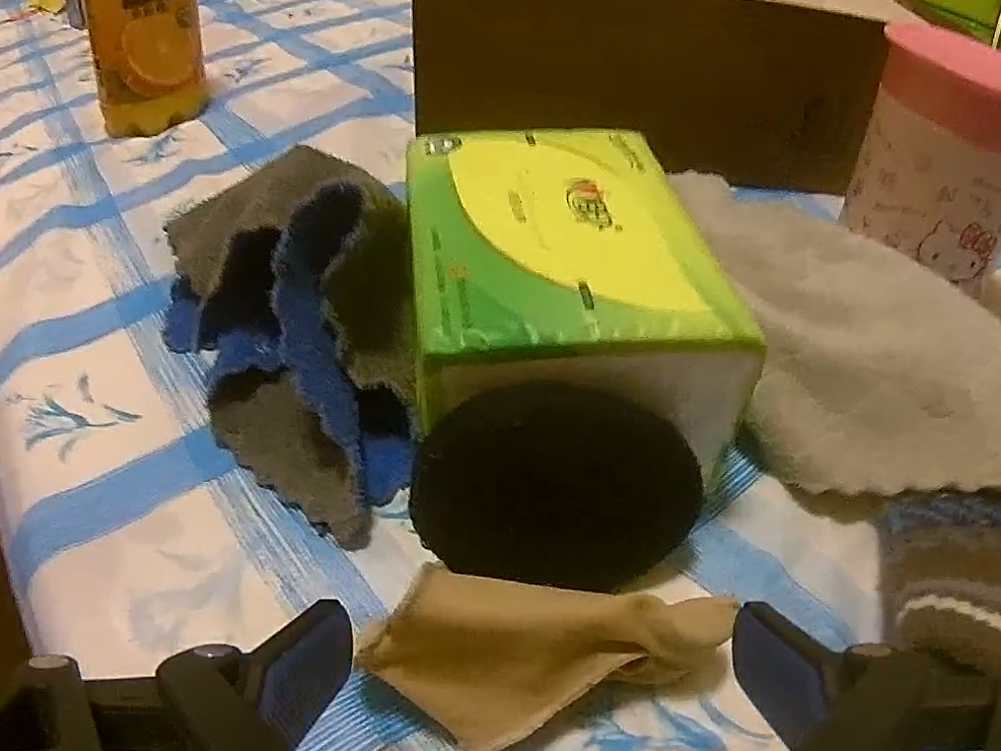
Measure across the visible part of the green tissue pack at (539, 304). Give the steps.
True size ≈ 9.4 cm
Edge pixels: (415, 307), (739, 301)
Size in pixels = √((739 - 415)² + (307 - 301)²) = 324 px
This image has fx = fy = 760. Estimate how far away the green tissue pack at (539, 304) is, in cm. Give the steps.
Depth = focal length × true size / size in pixels = 760 × 9.4 / 324 = 22.0 cm
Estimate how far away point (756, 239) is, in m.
0.345
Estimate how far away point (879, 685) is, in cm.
8.3
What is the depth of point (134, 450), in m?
0.263
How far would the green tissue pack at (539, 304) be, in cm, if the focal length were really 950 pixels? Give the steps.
Depth = focal length × true size / size in pixels = 950 × 9.4 / 324 = 27.6 cm
